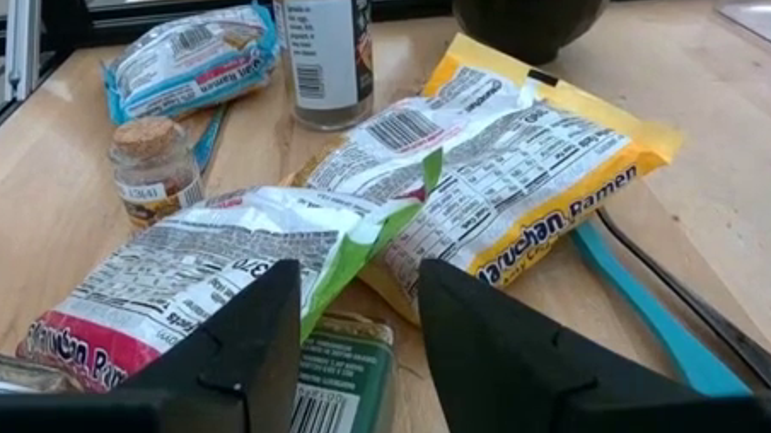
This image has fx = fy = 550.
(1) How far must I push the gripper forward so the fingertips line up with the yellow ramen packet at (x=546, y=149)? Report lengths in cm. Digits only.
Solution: 12.5
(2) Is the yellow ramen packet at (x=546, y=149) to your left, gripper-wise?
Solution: no
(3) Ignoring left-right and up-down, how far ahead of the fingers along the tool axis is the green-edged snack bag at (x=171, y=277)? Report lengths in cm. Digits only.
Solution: 5.4
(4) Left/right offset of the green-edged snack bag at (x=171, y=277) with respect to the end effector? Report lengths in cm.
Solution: 5.2 to the left
